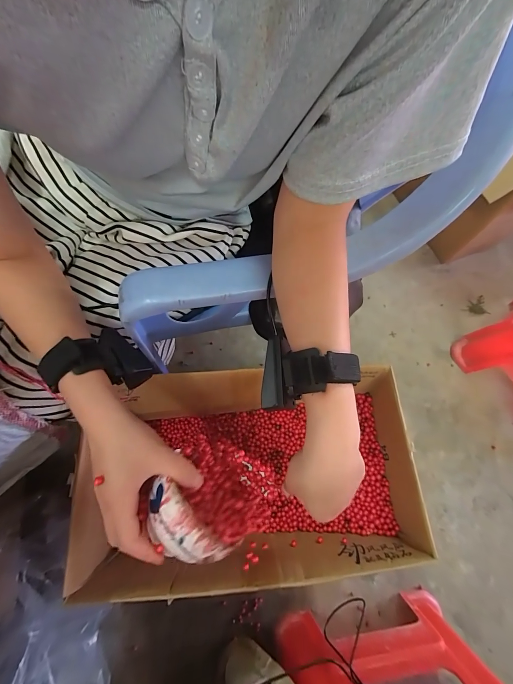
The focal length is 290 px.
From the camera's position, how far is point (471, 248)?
1.01 m

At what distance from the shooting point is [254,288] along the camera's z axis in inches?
11.57

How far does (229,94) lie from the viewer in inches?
6.48

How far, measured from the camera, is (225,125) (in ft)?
0.58

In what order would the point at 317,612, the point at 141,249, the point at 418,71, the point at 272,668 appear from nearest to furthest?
1. the point at 418,71
2. the point at 141,249
3. the point at 272,668
4. the point at 317,612

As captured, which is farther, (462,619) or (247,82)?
(462,619)

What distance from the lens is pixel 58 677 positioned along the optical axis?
524mm

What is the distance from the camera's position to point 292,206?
24.9 centimetres

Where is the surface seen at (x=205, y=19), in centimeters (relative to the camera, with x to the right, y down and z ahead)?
(-2.3, -14.4, 13.1)

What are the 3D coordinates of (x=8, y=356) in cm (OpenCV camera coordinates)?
(-30.0, 1.7, 35.8)

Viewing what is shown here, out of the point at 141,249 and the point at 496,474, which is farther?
the point at 496,474

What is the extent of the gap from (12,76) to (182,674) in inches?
38.20

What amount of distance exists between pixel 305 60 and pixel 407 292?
3.229 ft

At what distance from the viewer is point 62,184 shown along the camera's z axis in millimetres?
375

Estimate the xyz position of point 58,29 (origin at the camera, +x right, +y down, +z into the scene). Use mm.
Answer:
(-85, -133, 126)

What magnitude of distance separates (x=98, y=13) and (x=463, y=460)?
1.06 m

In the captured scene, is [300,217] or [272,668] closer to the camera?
[300,217]

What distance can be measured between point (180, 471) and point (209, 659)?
693 millimetres

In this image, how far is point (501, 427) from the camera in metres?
0.87

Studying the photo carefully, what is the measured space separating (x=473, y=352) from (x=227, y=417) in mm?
808

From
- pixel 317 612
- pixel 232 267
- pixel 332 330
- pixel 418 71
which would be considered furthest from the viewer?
pixel 317 612

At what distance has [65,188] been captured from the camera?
37.6 centimetres

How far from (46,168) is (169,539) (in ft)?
1.46
